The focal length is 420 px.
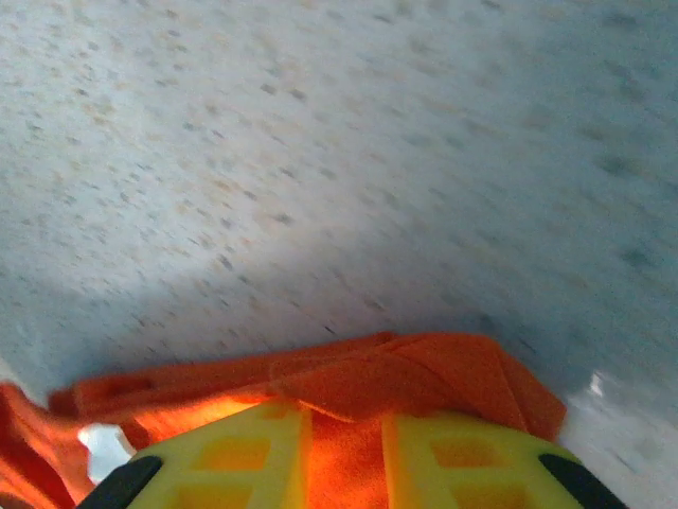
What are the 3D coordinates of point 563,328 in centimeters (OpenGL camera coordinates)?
(4.6, -1.4, -8.6)

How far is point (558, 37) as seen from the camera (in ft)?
0.227

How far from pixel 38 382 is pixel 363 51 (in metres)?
0.251

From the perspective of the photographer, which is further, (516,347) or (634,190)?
(516,347)

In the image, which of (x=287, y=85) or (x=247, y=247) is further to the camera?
(x=247, y=247)

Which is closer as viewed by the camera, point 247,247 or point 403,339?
point 403,339

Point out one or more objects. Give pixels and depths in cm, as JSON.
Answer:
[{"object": "t-shirt", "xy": [424, 371], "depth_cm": 8.2}]

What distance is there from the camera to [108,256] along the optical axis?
153 mm

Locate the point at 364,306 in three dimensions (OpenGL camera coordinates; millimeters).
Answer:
(6, -12, -107)

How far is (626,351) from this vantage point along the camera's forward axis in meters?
0.081

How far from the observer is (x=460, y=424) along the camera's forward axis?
2.89 inches

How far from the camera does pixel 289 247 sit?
0.112 meters

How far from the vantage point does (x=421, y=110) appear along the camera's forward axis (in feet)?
0.275

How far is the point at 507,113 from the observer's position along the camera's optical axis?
0.077 metres

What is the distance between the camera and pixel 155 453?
0.065 m

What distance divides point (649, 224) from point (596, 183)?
11mm

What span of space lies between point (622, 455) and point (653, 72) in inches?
3.02

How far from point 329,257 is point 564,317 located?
0.180 feet
